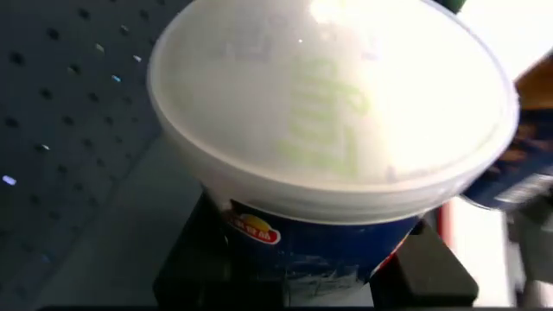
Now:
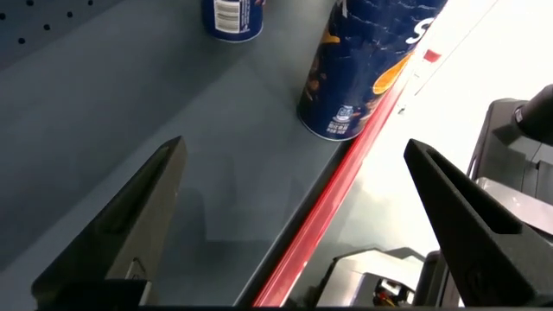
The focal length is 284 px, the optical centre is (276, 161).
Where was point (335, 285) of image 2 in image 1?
out of view
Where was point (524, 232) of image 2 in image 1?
on the gripper
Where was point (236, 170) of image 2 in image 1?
out of view
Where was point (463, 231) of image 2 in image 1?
on the gripper
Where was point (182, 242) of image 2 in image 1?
out of view
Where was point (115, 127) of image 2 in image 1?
out of view
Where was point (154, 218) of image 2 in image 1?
on the gripper
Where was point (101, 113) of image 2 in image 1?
out of view
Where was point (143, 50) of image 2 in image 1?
out of view
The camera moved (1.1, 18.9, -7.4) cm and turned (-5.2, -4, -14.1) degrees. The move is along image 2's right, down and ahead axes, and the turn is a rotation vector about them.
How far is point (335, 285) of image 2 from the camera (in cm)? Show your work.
In image 1: out of view, so can't triangulate
Depth ≈ 92.5 cm
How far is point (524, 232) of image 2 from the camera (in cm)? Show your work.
In image 1: it moves with the camera, so can't triangulate
Depth ≈ 7.9 cm
